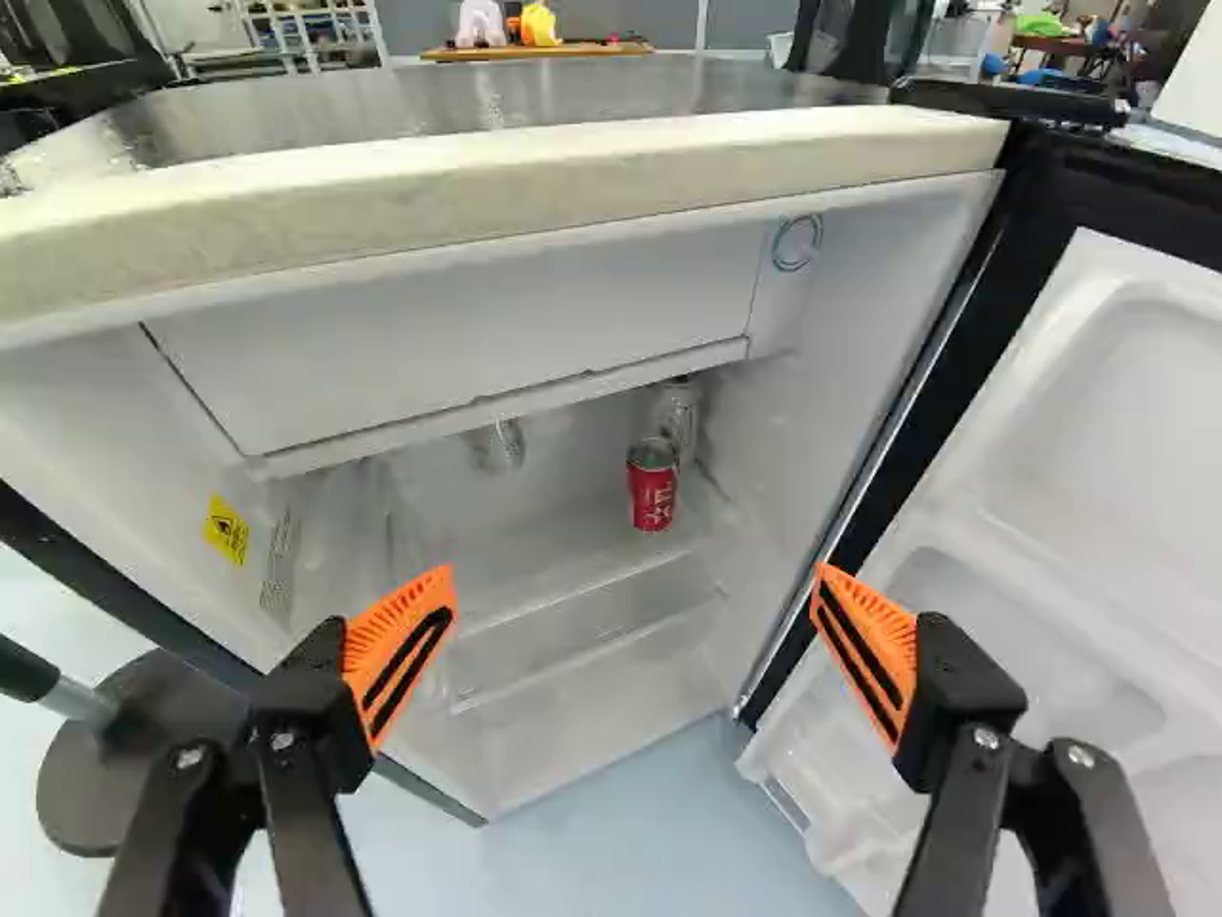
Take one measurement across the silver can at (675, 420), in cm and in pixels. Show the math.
Real size ≈ 5.3 cm
Opposite edges: (649, 419), (697, 421)
Size in pixels = √((697 − 649)² + (421 − 419)²) = 48 px
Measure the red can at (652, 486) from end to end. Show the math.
Real size ≈ 10.6 cm
Opposite edges: (652, 438), (652, 530)
Size in pixels = 530 − 438 = 92 px
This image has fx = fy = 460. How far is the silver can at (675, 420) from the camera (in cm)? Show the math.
Depth = focal length × real size / size in pixels = 460 × 5.3 / 48 = 50.8 cm
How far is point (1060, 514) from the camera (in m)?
0.230
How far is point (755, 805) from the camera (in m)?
0.656
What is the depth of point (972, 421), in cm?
24.0
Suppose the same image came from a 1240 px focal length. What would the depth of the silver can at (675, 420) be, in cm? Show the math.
Depth = focal length × real size / size in pixels = 1240 × 5.3 / 48 = 136.9 cm
